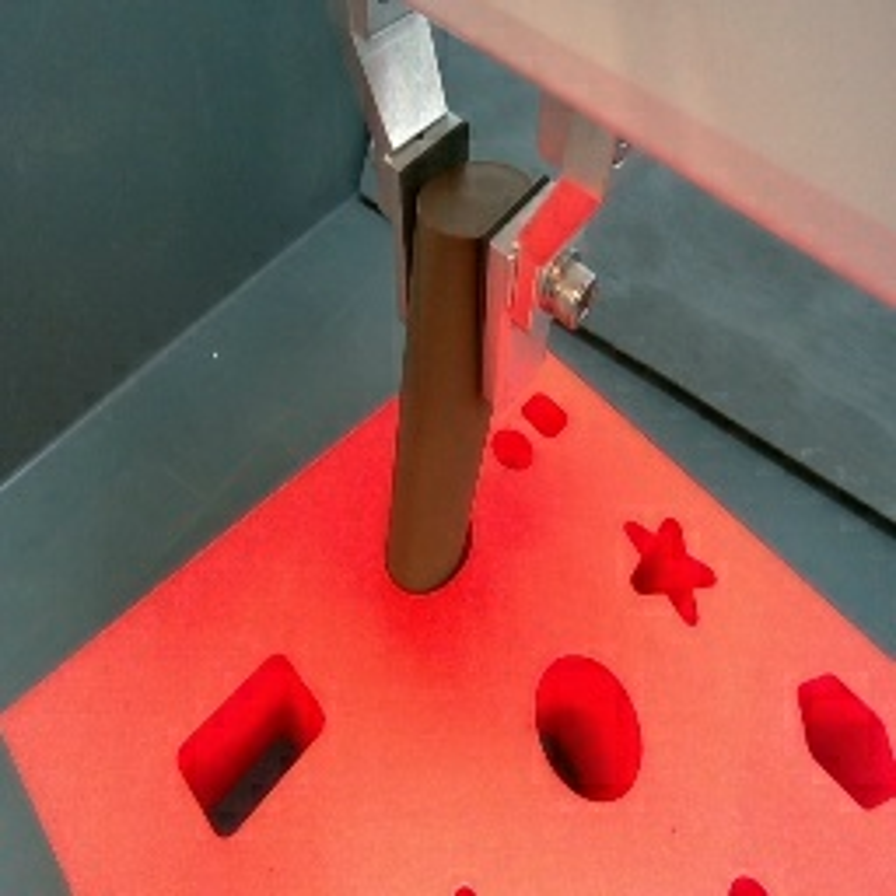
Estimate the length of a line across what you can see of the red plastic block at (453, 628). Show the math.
Real size ≈ 25.8 cm
Edge pixels: (110, 628), (848, 628)
Size in the image = 848 - 110 = 738 px
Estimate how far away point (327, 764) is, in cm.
15.2
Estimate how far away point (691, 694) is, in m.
0.181
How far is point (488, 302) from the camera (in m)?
0.123
